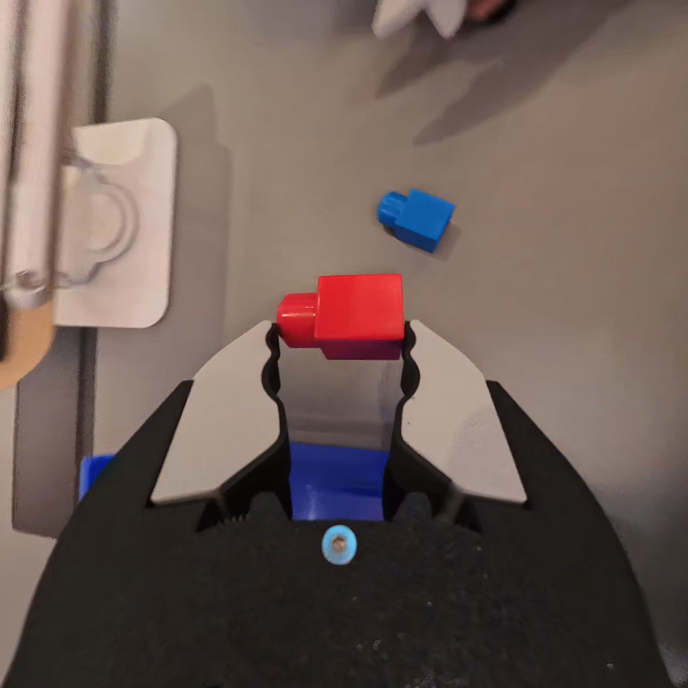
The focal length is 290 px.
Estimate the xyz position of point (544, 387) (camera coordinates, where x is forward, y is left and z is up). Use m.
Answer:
(0.238, -0.166, -0.036)

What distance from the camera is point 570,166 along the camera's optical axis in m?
0.236

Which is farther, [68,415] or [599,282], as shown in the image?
[68,415]

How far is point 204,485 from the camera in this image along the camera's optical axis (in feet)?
0.202

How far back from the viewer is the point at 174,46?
31.3 cm

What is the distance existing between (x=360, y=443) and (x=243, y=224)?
246mm

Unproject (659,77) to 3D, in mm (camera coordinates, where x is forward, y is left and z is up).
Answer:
(225, -245, 208)

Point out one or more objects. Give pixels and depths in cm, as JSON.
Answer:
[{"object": "red one-stud block", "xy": [353, 316], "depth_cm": 12.3}, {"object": "blue one-stud block", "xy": [416, 220], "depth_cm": 23.0}]

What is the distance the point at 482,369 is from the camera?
0.248m

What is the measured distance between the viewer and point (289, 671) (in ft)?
0.121

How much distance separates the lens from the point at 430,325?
0.843 ft

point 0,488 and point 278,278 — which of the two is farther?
point 0,488

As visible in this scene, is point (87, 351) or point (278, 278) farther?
point (87, 351)

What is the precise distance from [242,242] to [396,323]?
0.770 feet

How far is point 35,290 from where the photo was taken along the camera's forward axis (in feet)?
0.581

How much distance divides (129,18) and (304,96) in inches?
9.53

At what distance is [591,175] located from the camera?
0.765ft

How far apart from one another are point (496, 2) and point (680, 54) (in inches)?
5.75
